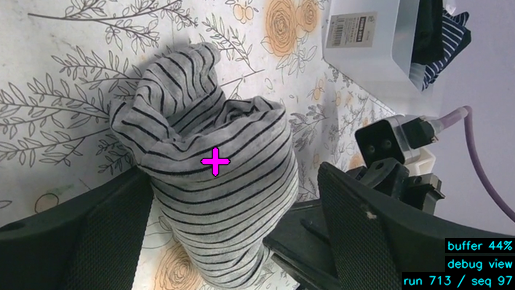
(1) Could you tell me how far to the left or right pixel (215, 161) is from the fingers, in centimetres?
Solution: Approximately 0.8 cm left.
